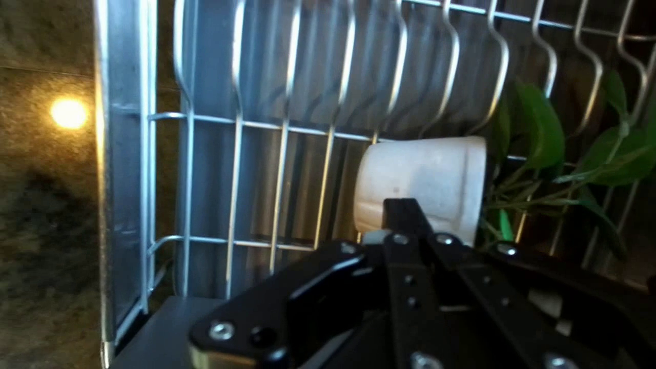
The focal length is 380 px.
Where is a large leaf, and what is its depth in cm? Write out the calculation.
Position in the image: (613, 234)
Opposite edges: (579, 190), (625, 257)
Size in the image = sqrt((625 - 579)**2 + (257 - 190)**2) = 81 px
Actual size ~ 5.5 cm
Distance from the camera = focal length * actual size / size in the image = 380 * 5.5 / 81 = 25.8 cm
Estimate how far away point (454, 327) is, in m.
0.090
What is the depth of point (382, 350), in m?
0.079
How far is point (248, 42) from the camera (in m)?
0.248
